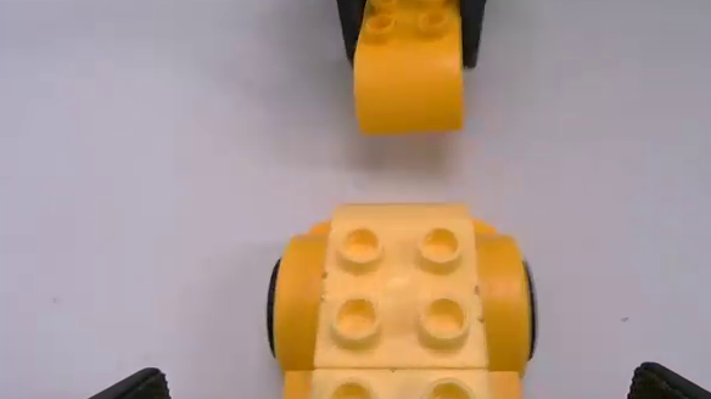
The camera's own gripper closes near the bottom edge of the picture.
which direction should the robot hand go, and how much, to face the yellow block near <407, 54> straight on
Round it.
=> Needs 0 in right and 2 in up to point at the yellow block near <407, 54>.
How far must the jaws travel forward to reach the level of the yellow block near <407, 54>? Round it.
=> The yellow block near <407, 54>: 3 in.
